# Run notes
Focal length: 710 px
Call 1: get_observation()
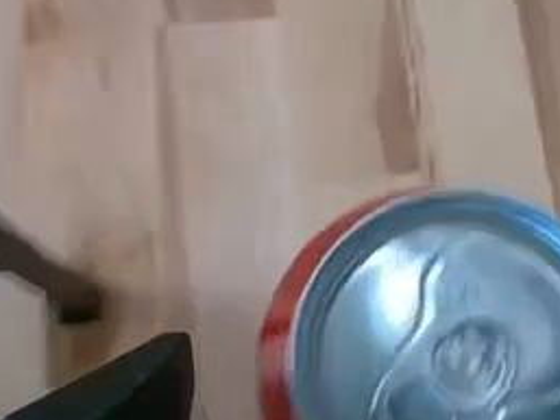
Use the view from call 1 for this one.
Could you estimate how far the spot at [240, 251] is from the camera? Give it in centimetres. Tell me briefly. Looks like 23.8 cm.
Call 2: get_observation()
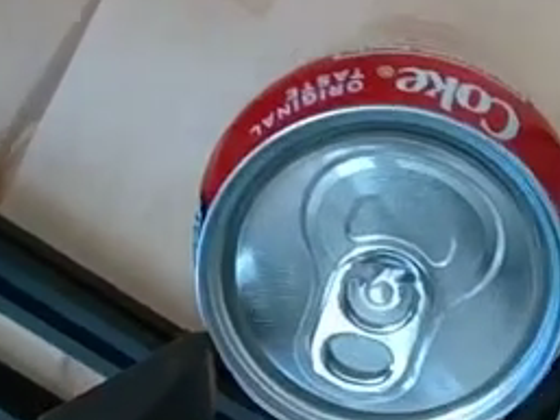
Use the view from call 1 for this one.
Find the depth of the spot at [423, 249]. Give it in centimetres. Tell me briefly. The spot at [423, 249] sits about 10.7 cm away.
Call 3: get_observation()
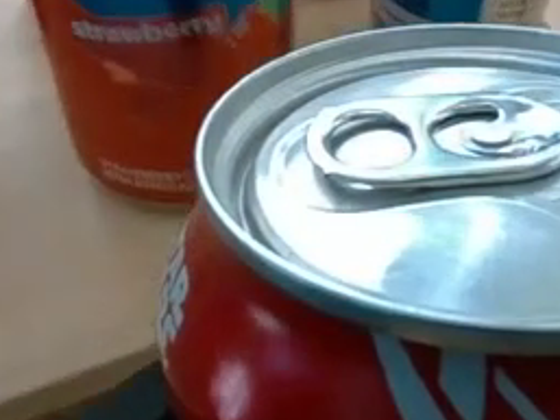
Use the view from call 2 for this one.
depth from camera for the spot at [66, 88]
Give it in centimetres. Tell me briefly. The spot at [66, 88] sits about 23.4 cm away.
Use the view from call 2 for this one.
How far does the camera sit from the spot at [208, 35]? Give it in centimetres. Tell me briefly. Looks like 22.0 cm.
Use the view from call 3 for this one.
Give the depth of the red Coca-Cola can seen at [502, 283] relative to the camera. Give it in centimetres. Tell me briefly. Around 6.4 cm.
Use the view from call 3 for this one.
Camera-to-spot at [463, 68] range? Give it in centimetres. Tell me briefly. 9.7 cm.
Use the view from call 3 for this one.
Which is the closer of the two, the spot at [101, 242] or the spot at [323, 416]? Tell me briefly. I'd say the spot at [323, 416].
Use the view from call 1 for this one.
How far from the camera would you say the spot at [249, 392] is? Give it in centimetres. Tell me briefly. The camera is 22.4 cm from the spot at [249, 392].
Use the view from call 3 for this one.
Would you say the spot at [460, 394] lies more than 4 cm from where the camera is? Yep
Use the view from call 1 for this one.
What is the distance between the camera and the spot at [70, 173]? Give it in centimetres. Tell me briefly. 24.8 cm.
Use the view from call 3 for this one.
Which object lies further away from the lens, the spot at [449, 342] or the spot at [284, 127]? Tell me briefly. Farther: the spot at [284, 127]
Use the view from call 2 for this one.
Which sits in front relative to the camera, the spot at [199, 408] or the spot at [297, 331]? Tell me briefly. The spot at [199, 408], it seems.
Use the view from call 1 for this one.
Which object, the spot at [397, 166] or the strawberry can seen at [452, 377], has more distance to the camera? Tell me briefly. the spot at [397, 166]
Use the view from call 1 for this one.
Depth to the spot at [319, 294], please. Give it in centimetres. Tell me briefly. Looks like 10.8 cm.
